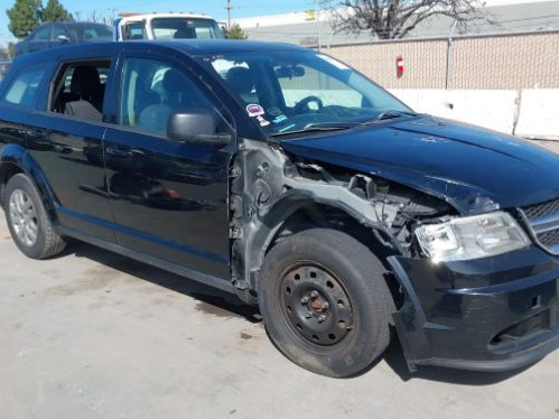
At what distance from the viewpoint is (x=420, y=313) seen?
2868 millimetres

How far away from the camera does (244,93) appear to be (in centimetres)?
376

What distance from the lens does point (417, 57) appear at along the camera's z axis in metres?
16.3

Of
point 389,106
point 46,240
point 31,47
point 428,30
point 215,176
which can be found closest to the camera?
point 215,176

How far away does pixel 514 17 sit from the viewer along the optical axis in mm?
48085

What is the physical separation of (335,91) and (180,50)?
3.85 ft

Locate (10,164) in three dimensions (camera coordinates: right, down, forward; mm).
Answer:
(-2495, -421, 5413)

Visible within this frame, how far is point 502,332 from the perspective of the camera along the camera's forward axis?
2873mm

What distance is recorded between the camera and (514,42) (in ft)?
48.6

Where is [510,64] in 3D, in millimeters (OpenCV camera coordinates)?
(5768, -3627, 15059)

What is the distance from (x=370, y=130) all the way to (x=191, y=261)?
145 cm

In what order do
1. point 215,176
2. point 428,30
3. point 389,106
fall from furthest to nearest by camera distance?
point 428,30
point 389,106
point 215,176

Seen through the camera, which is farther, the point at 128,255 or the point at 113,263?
the point at 113,263

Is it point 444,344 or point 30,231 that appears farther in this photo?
point 30,231

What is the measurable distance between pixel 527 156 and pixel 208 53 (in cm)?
211

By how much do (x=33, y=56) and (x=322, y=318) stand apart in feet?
12.5

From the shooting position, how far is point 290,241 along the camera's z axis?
3.32 meters

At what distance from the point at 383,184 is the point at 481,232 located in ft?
1.79

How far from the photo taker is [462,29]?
2720 centimetres

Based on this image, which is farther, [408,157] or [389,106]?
[389,106]

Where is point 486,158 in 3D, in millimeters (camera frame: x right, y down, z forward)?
(1113, -273, 3224)

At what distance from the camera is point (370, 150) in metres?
3.23

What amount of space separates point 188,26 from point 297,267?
33.1ft
